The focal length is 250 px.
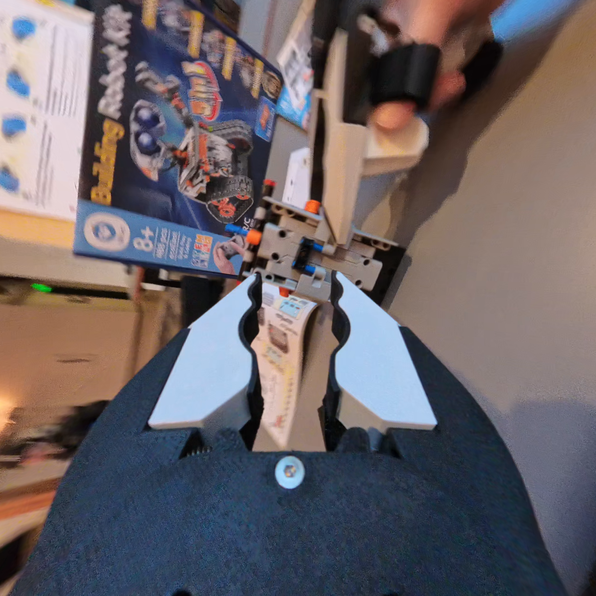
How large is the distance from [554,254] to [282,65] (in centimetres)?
44.6

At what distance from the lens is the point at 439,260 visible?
18.4cm

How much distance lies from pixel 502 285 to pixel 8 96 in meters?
0.611

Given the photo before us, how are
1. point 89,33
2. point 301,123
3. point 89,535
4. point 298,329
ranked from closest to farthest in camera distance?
point 89,535, point 298,329, point 301,123, point 89,33

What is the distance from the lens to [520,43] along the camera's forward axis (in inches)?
6.13

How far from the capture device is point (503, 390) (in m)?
0.149

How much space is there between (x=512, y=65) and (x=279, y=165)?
277 millimetres

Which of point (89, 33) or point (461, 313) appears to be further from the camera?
point (89, 33)

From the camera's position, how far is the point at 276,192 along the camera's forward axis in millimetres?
376

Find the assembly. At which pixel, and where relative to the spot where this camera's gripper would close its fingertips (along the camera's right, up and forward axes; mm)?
(290, 245), offset (-5, 22, 18)

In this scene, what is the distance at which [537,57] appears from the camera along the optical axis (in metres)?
0.149

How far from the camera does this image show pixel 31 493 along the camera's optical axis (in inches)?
91.26

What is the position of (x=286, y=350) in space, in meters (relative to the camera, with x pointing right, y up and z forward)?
(-0.014, -0.063, 0.298)

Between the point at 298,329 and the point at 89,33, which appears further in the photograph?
the point at 89,33

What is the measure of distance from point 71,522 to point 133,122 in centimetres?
37.6

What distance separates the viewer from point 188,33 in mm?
298

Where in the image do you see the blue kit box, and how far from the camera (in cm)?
(174, 145), 31.9 cm

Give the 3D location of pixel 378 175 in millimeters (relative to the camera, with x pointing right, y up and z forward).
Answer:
(75, 113, 232)

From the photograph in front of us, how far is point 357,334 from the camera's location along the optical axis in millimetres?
90
